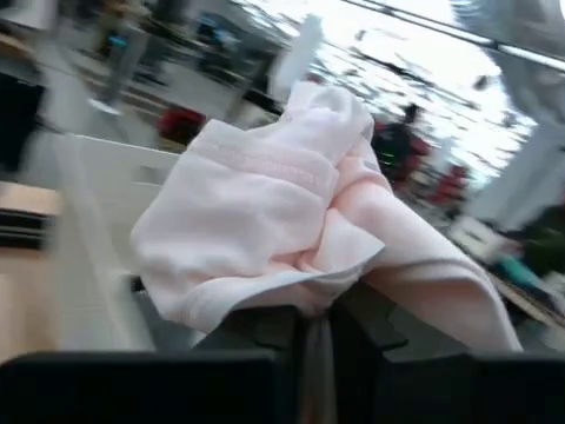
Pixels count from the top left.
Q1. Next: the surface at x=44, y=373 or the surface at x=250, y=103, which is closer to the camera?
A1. the surface at x=44, y=373

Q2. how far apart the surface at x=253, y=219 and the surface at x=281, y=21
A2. roughly 198.6 inches

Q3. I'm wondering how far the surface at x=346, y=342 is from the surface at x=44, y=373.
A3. roughly 2.1 inches

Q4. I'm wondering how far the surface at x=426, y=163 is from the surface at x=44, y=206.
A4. roughly 165.0 inches

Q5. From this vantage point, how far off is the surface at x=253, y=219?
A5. roughly 3.7 inches

